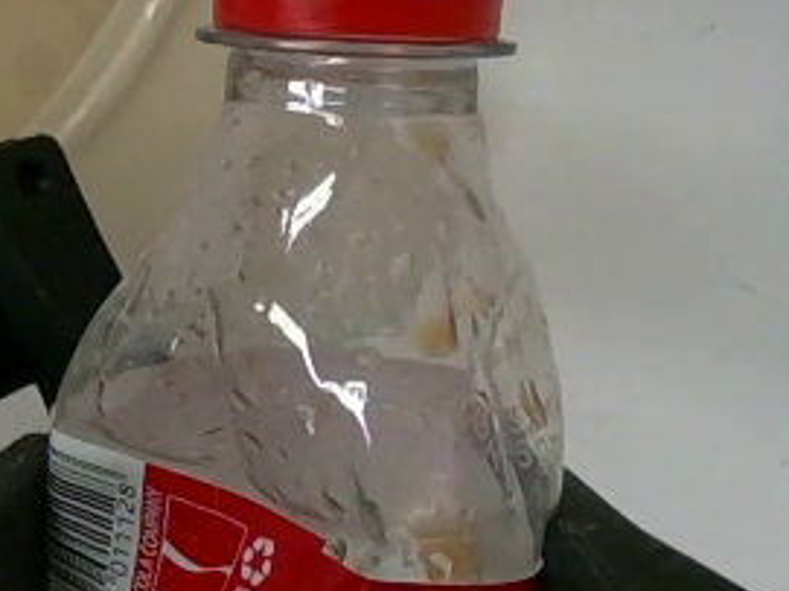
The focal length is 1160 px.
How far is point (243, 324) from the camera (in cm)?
10.8
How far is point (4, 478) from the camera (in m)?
0.125
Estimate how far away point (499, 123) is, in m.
0.640
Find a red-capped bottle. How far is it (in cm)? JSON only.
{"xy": [304, 446], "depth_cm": 10.4}
